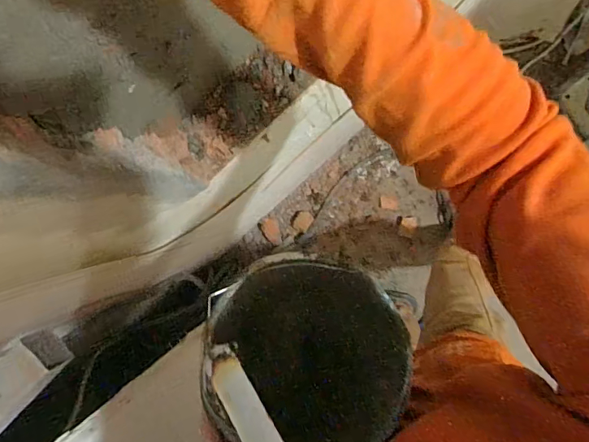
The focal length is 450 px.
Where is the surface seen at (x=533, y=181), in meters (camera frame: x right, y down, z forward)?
(0.142, -0.023, 0.265)

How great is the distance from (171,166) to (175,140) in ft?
0.218

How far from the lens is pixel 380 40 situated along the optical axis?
0.224m

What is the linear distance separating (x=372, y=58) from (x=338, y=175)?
1.292 meters

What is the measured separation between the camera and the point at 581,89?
3.897 feet

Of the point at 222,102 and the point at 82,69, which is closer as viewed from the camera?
the point at 82,69

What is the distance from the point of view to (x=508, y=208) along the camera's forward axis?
27.4cm

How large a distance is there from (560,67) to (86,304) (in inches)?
54.00

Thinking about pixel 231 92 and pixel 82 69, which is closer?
pixel 82 69

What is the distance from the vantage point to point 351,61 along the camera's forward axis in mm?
246

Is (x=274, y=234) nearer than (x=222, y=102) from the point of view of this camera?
No

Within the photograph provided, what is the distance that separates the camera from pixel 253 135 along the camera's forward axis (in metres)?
0.662

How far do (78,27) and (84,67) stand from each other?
0.145ft

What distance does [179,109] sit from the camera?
25.07 inches

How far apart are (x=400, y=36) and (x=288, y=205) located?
131.5cm

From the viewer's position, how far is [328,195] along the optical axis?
1535 millimetres

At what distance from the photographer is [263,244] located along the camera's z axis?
1.561 metres

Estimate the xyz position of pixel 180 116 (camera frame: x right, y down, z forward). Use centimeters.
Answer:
(-16.0, -14.7, 64.1)

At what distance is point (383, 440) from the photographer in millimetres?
503

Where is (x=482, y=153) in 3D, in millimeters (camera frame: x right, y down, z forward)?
(118, -43, 282)

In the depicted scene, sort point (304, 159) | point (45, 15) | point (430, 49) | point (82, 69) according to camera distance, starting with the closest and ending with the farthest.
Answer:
1. point (430, 49)
2. point (45, 15)
3. point (82, 69)
4. point (304, 159)

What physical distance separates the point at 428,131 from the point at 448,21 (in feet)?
0.201

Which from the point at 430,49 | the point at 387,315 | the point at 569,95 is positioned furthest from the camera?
the point at 569,95
